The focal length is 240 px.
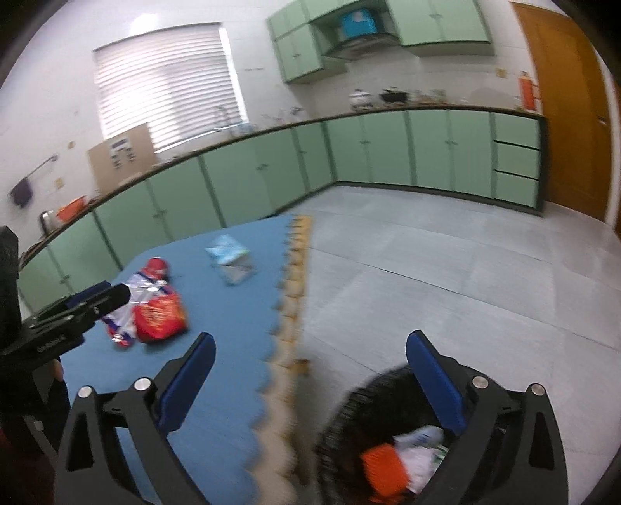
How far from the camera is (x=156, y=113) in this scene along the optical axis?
1.493m

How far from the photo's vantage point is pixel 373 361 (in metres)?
0.731

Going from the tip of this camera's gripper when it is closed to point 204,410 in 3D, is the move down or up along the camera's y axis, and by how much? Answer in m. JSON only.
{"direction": "down", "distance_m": 0.100}

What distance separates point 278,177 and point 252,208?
37.4 centimetres

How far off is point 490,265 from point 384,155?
1.449m

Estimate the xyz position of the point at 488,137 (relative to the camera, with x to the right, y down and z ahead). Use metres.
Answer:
(1.312, -0.937, 1.201)

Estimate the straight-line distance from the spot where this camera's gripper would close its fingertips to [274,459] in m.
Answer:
0.117

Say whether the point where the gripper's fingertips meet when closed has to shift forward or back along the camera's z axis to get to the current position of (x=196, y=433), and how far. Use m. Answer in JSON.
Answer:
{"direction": "forward", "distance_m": 0.028}

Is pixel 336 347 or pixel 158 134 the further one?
pixel 158 134

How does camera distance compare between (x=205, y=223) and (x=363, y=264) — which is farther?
(x=205, y=223)

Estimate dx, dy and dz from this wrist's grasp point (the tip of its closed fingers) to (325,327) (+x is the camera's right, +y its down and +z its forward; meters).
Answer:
(0.055, 0.208, 0.779)

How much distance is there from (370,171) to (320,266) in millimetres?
1397

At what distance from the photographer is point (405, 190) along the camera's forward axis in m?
2.022

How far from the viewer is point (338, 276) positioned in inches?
46.12

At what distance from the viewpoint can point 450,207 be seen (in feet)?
5.084

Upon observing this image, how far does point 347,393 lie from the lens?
65.2cm

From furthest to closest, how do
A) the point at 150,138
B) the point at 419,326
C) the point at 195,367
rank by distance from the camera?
1. the point at 150,138
2. the point at 419,326
3. the point at 195,367

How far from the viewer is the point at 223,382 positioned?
0.203 metres

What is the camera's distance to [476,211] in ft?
4.689

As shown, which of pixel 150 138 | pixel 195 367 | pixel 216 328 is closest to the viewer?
pixel 195 367

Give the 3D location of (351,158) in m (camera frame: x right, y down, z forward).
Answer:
(0.416, -1.085, 2.246)

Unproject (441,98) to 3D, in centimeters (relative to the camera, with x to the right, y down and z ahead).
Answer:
(105.9, -135.0, 136.5)

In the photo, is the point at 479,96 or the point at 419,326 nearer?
the point at 419,326

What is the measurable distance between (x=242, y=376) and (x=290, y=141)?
2200 millimetres

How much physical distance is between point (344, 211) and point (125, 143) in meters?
1.855

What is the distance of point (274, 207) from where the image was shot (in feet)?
6.866

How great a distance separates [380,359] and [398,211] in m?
1.262
